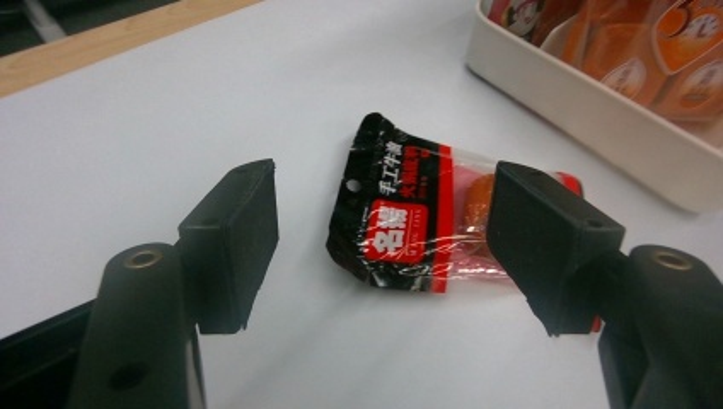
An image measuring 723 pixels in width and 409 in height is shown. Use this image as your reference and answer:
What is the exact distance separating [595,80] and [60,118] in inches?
14.20

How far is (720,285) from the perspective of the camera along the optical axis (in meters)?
0.064

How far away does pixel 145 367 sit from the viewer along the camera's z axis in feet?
0.168

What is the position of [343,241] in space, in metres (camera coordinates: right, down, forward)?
(-0.008, 0.020, 0.193)

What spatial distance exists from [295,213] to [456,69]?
19.7cm

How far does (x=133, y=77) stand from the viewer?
0.271 metres

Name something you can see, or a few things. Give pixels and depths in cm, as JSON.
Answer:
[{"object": "packet", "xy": [418, 218], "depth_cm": 20.8}]

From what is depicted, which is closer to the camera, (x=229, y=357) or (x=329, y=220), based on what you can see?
(x=229, y=357)

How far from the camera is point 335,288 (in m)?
0.197

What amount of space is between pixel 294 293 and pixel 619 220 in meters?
0.216

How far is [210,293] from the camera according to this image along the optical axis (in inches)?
3.00

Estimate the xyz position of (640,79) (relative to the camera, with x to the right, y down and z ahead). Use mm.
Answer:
(192, -85, 251)

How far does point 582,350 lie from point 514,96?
0.191 meters

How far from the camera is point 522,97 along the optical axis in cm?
28.7

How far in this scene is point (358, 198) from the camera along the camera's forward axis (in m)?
0.213

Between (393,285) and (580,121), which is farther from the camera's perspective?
(580,121)

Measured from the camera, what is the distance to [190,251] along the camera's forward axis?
0.074 m

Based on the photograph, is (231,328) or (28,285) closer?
(231,328)
